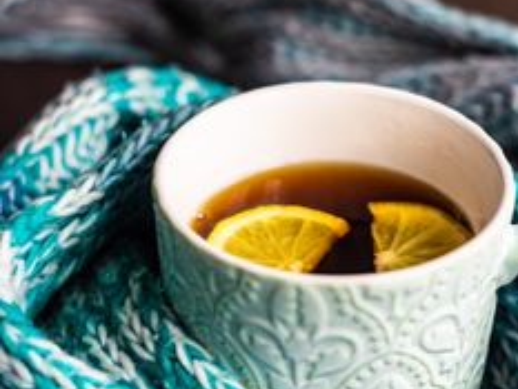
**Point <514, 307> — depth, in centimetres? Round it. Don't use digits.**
Fifty-six centimetres

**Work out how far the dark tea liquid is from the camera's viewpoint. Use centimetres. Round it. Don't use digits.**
Fifty-six centimetres

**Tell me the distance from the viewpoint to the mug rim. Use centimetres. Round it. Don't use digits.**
Forty-nine centimetres

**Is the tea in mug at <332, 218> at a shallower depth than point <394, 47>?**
Yes

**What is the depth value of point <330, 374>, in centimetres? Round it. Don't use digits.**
Fifty centimetres

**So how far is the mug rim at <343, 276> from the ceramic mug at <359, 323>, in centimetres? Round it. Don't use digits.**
One centimetre

